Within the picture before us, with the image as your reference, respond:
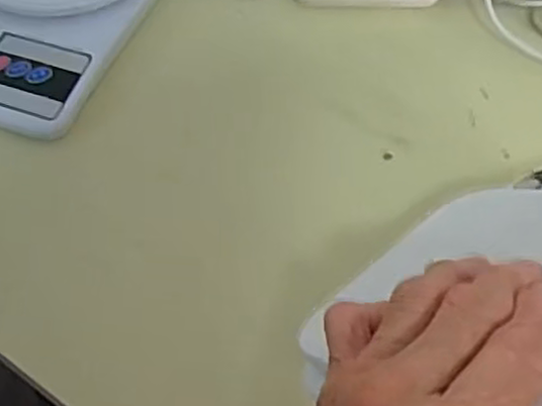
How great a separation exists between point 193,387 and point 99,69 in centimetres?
27.3

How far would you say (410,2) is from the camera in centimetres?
51.2

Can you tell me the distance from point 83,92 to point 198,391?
0.888 feet

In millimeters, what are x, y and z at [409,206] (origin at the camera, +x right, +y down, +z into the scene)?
(75, 1, 411)

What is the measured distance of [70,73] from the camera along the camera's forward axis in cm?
43.1

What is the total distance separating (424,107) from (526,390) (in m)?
0.260

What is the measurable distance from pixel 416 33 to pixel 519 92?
79mm

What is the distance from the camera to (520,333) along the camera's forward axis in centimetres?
23.6

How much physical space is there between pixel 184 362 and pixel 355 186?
239 mm

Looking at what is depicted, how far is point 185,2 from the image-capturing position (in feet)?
1.629

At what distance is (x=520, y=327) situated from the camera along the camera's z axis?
0.238 metres

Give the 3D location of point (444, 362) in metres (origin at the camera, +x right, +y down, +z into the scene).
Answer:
(0.052, 0.048, 0.232)

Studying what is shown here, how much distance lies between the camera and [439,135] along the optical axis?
1.449 ft

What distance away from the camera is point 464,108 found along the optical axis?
0.457 meters

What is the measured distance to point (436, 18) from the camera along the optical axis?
507 millimetres

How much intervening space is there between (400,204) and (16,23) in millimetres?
278

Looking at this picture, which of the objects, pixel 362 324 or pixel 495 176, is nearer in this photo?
pixel 362 324

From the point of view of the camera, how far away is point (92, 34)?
45.5 centimetres

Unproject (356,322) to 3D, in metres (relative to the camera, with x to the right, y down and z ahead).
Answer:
(0.031, 0.044, 0.279)
